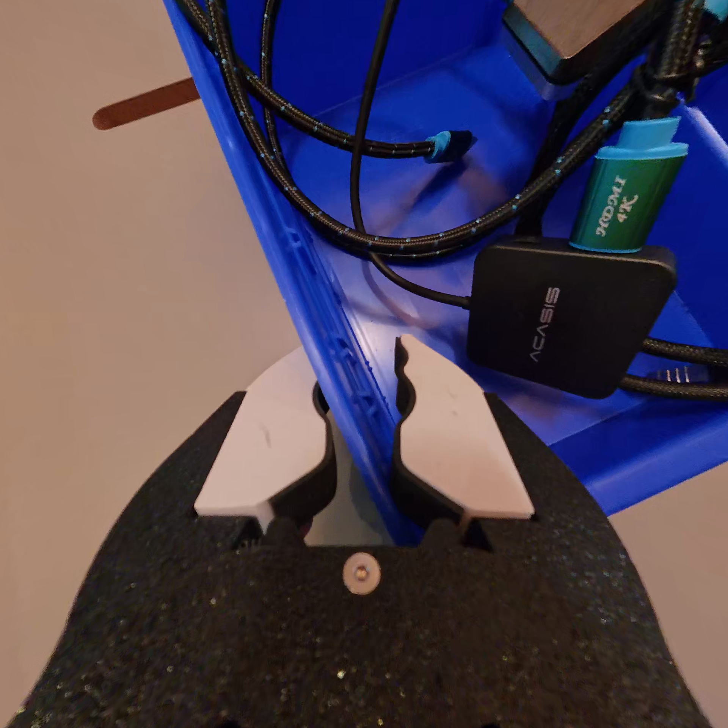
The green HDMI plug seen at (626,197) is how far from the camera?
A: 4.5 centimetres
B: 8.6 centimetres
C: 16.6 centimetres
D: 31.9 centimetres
B
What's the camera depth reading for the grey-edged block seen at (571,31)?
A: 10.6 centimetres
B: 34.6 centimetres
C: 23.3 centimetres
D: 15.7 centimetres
A
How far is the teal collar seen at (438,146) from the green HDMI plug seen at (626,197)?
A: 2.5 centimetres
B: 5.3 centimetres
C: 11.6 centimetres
C
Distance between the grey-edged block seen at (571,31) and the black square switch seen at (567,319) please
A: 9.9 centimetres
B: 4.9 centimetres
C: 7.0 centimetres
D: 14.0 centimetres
A
